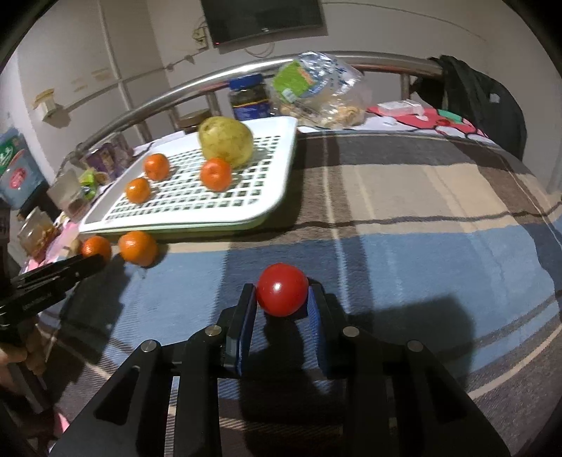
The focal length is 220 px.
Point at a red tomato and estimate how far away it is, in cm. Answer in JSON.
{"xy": [282, 289], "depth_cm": 11.3}
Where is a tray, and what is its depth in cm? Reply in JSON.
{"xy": [250, 209], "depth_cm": 16.1}
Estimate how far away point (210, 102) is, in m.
0.513
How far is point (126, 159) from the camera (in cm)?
44.2
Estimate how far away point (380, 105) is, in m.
0.383
